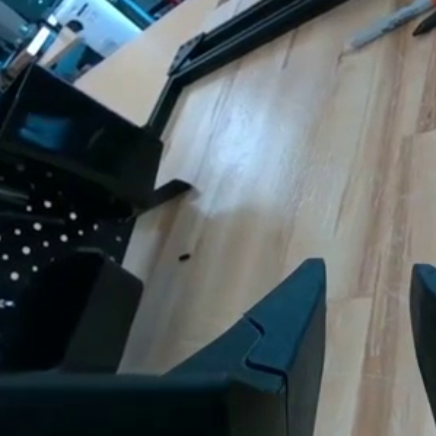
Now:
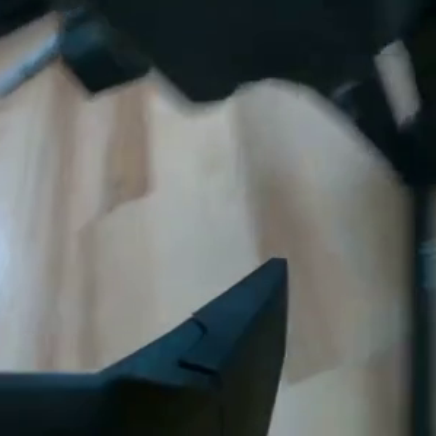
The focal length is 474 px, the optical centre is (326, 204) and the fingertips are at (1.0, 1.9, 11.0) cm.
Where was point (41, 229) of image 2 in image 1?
[376, 138]
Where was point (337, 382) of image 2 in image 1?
out of view
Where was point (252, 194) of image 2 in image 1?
out of view
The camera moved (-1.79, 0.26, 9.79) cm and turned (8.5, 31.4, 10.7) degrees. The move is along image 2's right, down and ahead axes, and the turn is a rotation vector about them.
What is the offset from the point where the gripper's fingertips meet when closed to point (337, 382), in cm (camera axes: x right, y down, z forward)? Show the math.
Same point in image 1: out of view, so can't triangulate
Depth by eye ~ 15.5 cm
Right of the camera = (x - centre x) * depth / focal length = (337 - 326) * 15.5 / 474 = 0.4 cm
Down from the camera = (y - centre y) * depth / focal length = (382 - 204) * 15.5 / 474 = 5.8 cm
Offset = (right, down, depth) - fingertips = (0.4, 5.8, 15.5) - (1.0, 1.9, 11.0) = (-0.6, 3.9, 4.5) cm
Between the fingers? no
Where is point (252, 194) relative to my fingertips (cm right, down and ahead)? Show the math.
Same point in image 1: out of view, so can't triangulate
Depth by eye ~ 20.8 cm
Right of the camera = (x - centre x) * depth / focal length = (252 - 326) * 20.8 / 474 = -3.2 cm
Down from the camera = (y - centre y) * depth / focal length = (194 - 204) * 20.8 / 474 = -0.4 cm
Offset = (right, down, depth) - fingertips = (-3.2, -0.4, 20.8) - (1.0, 1.9, 11.0) = (-4.2, -2.3, 9.8) cm
Between the fingers? no
